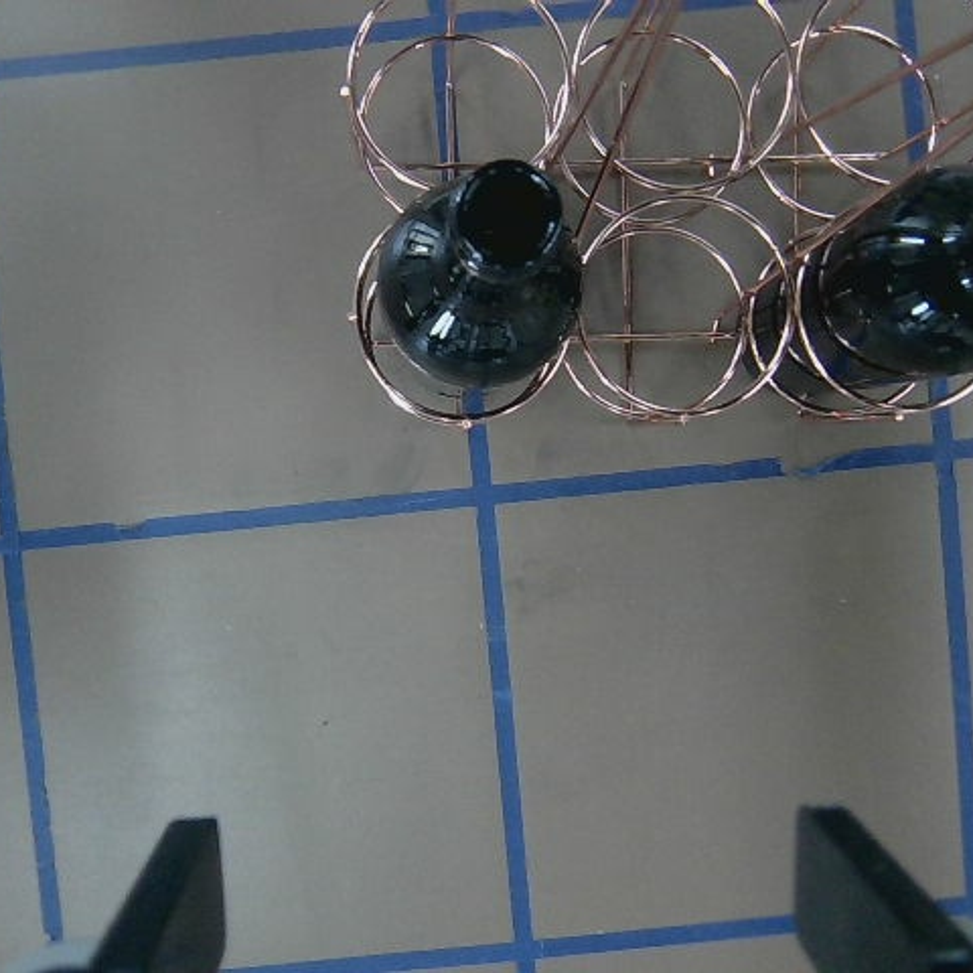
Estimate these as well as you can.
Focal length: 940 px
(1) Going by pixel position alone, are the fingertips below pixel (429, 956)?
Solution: no
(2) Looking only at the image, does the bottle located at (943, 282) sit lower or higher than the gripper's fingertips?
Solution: higher
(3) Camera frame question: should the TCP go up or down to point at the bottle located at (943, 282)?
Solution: up
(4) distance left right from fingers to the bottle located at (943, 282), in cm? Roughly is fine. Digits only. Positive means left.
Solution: -15
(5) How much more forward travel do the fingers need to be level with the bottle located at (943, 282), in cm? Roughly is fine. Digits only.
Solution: 15
